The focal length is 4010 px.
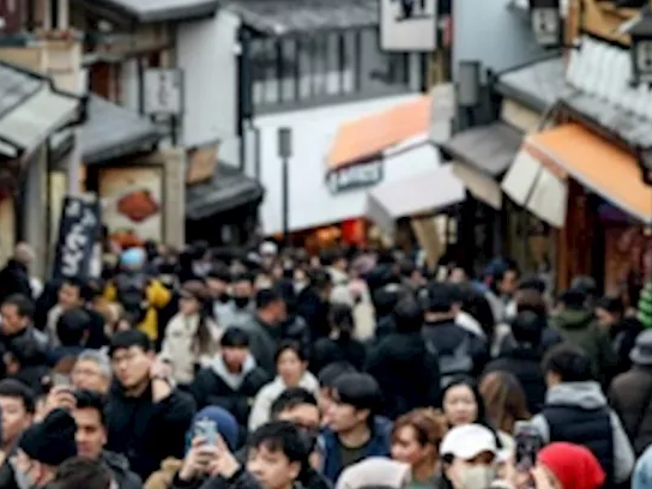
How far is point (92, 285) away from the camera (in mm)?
33731

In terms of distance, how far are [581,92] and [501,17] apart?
12374mm

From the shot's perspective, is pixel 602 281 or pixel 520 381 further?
pixel 602 281

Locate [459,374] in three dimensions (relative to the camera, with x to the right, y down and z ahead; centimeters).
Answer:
(81, 79, 2446)

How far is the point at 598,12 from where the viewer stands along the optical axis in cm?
4495

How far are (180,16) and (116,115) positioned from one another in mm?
6525

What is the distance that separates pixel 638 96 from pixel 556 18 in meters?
7.83

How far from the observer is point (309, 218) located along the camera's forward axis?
75.0 metres

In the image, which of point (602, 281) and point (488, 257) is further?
point (488, 257)

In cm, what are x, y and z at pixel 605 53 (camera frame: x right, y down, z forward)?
(299, -205, 4309)

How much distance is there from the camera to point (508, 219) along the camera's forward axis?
57249 millimetres

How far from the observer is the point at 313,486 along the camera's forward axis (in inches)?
596

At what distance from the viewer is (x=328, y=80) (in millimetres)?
78443

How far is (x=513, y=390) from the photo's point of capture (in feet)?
62.0

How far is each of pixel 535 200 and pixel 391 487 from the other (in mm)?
31567

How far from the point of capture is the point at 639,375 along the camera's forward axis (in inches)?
855

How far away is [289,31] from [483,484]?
58.6 metres

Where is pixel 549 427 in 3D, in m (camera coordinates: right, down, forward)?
(1.02, 0.83, 18.27)

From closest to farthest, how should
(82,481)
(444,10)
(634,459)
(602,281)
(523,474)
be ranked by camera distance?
(82,481) < (523,474) < (634,459) < (602,281) < (444,10)

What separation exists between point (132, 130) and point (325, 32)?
18969mm

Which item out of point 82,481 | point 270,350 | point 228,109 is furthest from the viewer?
point 228,109

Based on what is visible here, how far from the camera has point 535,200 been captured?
148 feet

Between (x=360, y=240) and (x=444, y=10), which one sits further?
(x=360, y=240)
